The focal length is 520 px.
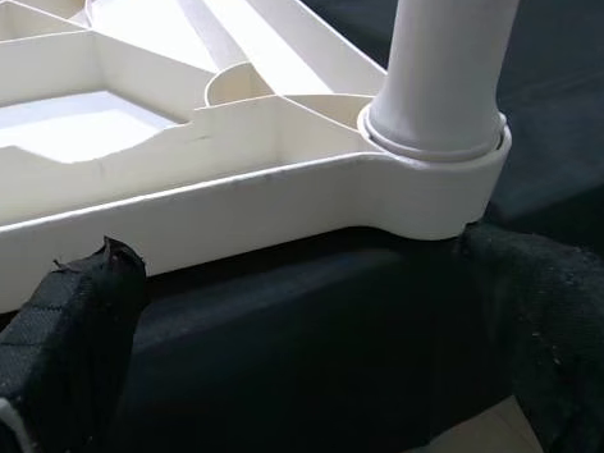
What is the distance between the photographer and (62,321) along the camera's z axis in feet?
0.227

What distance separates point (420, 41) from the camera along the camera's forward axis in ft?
0.502

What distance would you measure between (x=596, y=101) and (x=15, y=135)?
0.949ft

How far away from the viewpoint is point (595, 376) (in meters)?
0.069

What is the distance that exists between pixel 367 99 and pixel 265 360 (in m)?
0.109

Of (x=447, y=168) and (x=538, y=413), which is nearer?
(x=538, y=413)

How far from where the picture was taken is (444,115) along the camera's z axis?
0.164 m

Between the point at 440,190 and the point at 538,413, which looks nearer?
the point at 538,413

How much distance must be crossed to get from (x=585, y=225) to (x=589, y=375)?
171mm

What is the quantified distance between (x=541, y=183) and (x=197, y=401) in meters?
0.160

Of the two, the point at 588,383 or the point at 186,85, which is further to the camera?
the point at 186,85

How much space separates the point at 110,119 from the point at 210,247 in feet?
0.364

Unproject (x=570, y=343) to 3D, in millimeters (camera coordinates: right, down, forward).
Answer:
(36, 16, 74)

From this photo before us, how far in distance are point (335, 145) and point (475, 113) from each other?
0.052 m

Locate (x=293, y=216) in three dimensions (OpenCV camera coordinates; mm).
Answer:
(-3, -3, 180)

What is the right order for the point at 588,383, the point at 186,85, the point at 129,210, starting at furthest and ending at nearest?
1. the point at 186,85
2. the point at 129,210
3. the point at 588,383

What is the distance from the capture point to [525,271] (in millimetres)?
85

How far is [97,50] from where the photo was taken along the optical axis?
0.261 m

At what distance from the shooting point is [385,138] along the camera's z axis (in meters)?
0.176

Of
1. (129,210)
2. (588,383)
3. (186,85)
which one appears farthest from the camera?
(186,85)

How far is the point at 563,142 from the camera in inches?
9.56

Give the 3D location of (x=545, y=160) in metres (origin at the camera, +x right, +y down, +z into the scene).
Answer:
(0.106, -0.029, 0.232)

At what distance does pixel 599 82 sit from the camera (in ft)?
0.953
